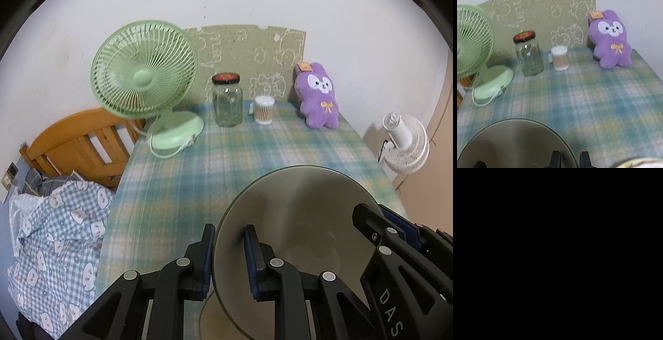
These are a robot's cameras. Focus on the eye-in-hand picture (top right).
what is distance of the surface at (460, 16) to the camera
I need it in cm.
approx. 27.3 cm
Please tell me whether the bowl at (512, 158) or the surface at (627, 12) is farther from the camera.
the surface at (627, 12)
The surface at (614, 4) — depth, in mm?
approx. 497 mm
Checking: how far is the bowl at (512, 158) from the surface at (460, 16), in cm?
approx. 33.9 cm
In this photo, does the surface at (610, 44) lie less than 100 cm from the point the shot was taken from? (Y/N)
Y
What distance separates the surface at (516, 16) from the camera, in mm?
approx. 505 mm
